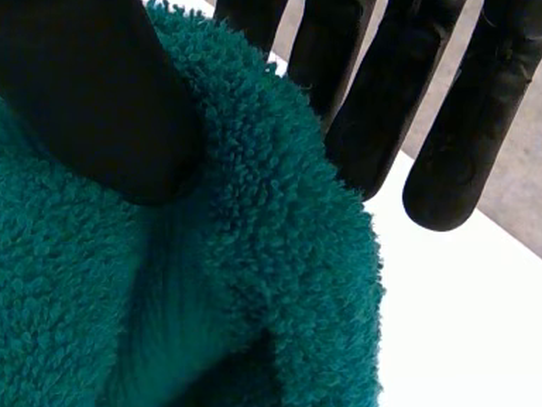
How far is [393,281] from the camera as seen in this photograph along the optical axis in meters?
0.424

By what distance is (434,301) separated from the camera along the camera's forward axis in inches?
16.90

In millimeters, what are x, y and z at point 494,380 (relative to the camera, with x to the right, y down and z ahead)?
(157, 124, 386)

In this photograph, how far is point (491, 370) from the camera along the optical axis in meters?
0.395

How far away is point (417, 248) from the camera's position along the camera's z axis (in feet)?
1.604

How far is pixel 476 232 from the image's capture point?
0.595 metres

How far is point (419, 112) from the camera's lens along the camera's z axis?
665 millimetres

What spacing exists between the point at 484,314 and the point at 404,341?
0.401 feet

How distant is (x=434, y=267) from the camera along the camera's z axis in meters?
0.475

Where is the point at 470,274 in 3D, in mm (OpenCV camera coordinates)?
(181, 65, 501)

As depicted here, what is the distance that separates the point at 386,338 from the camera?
36.3cm

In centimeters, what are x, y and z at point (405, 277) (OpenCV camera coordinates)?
(10.6, 5.8, 43.8)

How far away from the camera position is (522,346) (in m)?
0.446
